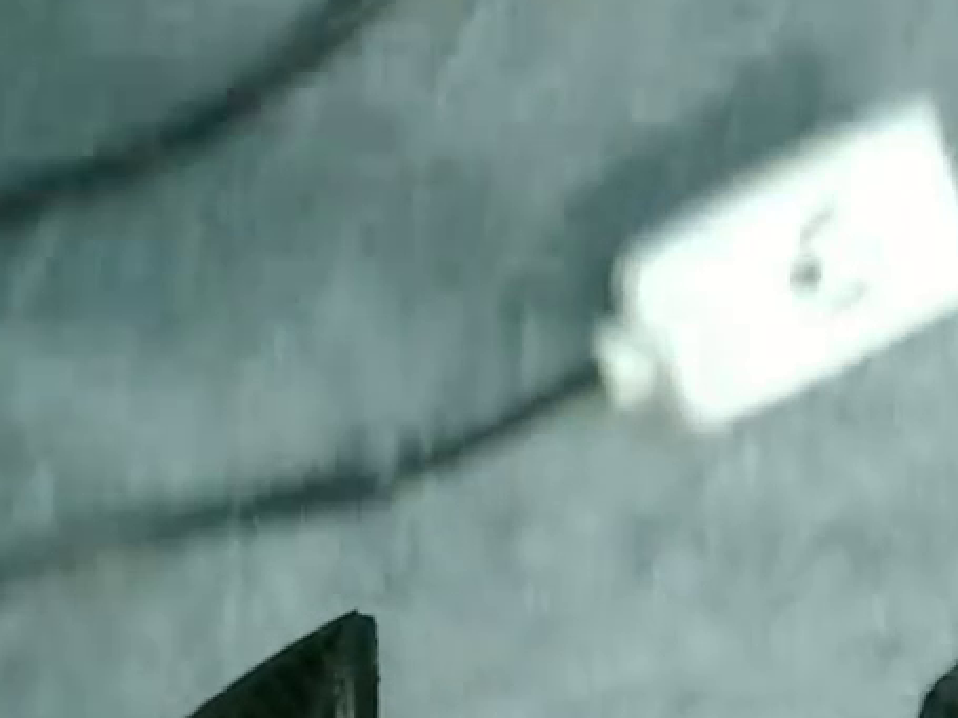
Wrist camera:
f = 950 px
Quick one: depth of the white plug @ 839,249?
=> The depth is 14.2cm.
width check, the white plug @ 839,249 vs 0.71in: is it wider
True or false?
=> true
